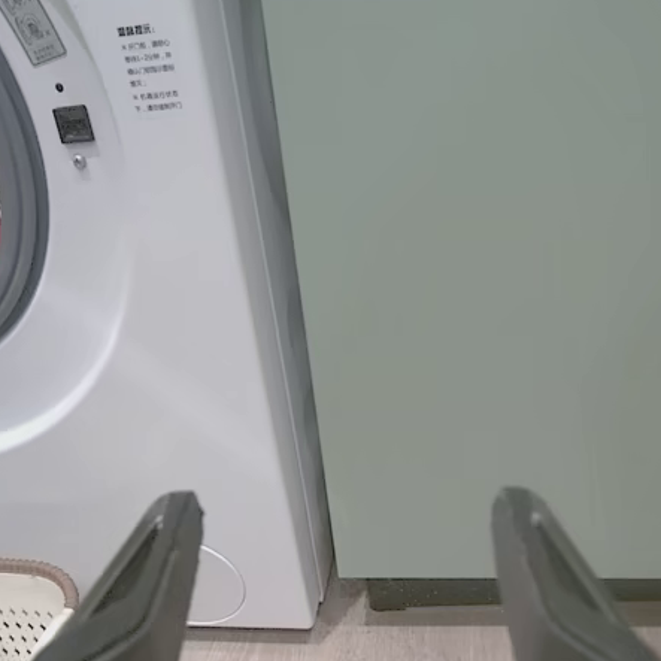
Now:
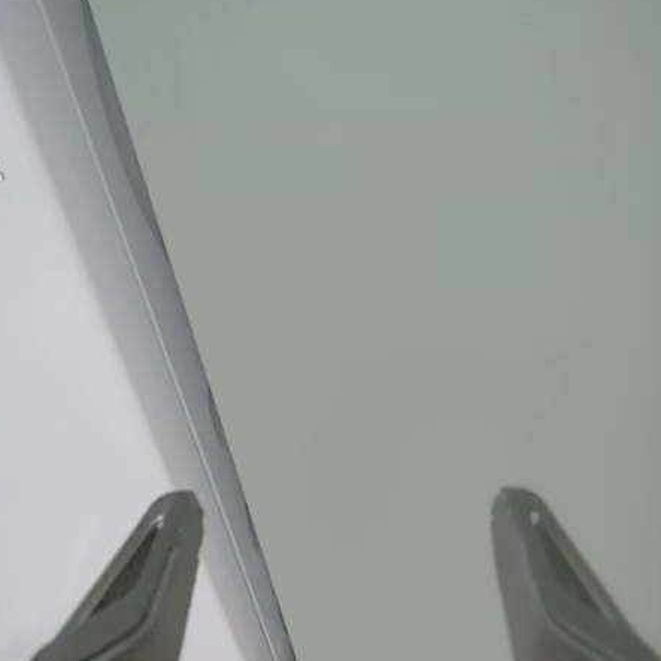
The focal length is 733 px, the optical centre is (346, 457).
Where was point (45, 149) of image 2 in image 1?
[213, 89]
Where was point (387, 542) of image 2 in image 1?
[416, 429]
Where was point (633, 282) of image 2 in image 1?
[624, 235]
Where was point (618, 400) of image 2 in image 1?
[606, 329]
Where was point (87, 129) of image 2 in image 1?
[242, 78]
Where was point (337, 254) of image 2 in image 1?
[409, 190]
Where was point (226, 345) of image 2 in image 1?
[316, 252]
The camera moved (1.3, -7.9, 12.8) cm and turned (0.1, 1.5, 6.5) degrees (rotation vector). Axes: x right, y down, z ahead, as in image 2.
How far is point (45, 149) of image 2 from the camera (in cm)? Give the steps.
Match in image 1: (213, 89)
Lens distortion: small
With the camera's turn undone = (213, 89) rotated by (-0.1, -1.5, -6.5) degrees = (152, 107)
Disparity in x = 152 - 45 = 107 px
Pixels from centre = 152 - 346 = -194 px
Depth = (focal length · move right - pixels from centre · move ahead) / disparity = (733 · 1.3 - (-194) · 12.8) / 107 = (952.9 - (-2483.2)) / 107 = 3436.1 / 107 = 32.1 cm
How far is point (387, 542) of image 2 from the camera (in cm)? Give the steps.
Match in image 1: (416, 429)
Lens distortion: small
With the camera's turn undone = (416, 429) rotated by (-0.1, -1.5, -6.5) degrees = (393, 424)
Disparity in y = 424 - 542 = -118 px
Pixels from centre = 424 - 457 = -33 px
Depth = (focal length · move down - pixels from centre · move ahead) / disparity = (733 · (-7.9) - (-33) · 12.8) / (-118) = (-5790.7 - (-422.4)) / (-118) = -5368.3 / (-118) = 45.5 cm
